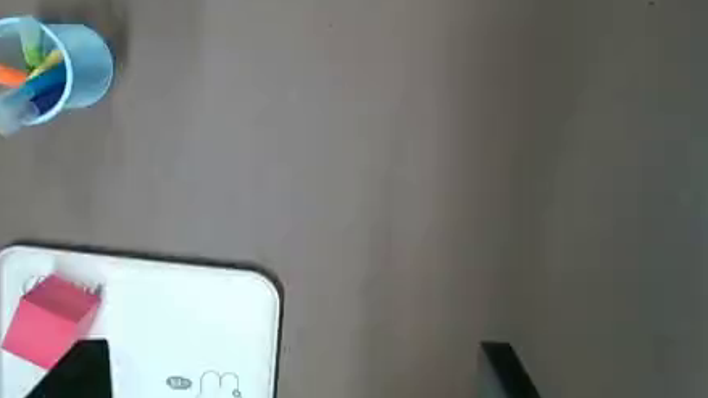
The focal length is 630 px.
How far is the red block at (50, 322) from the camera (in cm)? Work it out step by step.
True size ≈ 8.4 cm
Endpoints: (32, 361), (70, 281)
Size in the image = √((70 - 32)² + (361 - 281)²) = 89 px
Depth = focal length × true size / size in the image = 630 × 8.4 / 89 = 59.5 cm
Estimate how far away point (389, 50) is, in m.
0.598
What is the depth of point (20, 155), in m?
0.638
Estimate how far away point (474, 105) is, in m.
0.603
